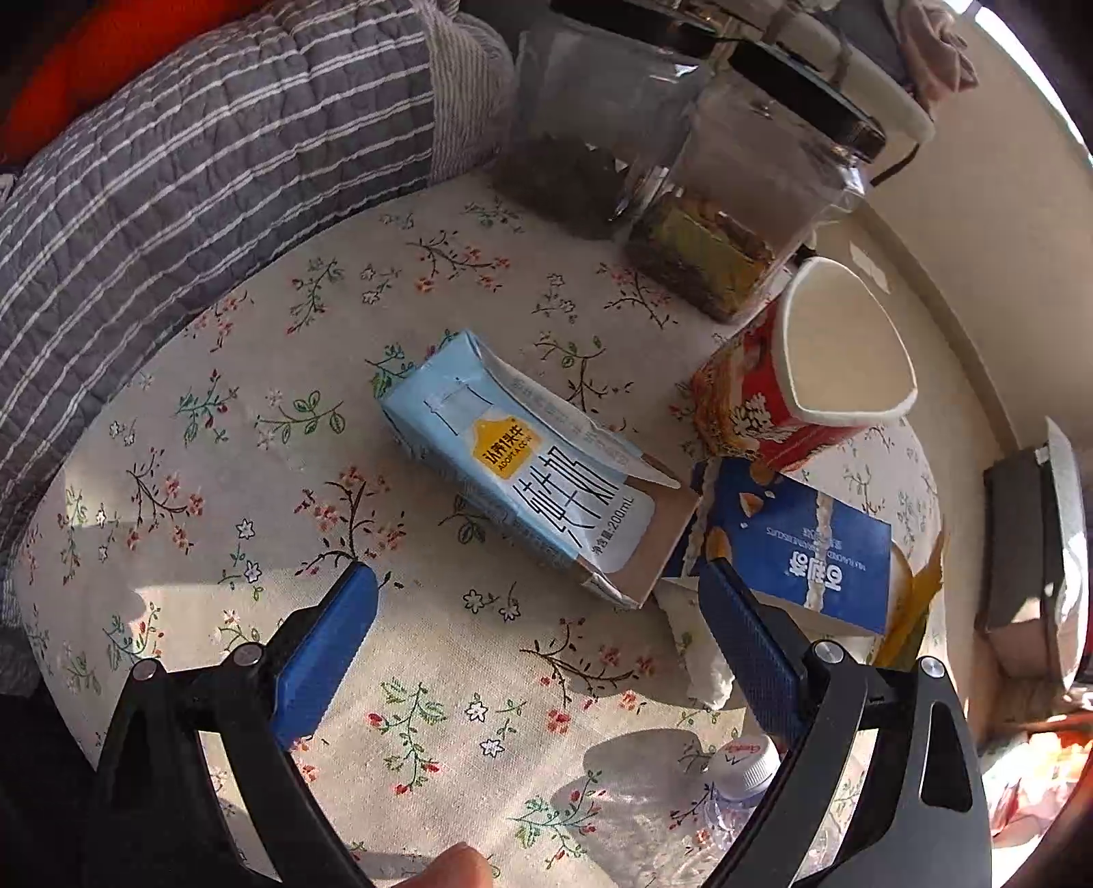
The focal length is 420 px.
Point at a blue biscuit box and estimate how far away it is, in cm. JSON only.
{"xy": [800, 554], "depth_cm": 13.7}
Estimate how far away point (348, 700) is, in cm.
13.4
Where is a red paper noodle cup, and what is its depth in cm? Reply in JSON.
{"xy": [807, 383], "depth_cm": 20.0}
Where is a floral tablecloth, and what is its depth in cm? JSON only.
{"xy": [272, 438], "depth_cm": 15.9}
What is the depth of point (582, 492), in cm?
15.2
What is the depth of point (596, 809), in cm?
13.6
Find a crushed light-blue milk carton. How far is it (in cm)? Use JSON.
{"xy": [518, 472], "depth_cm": 14.7}
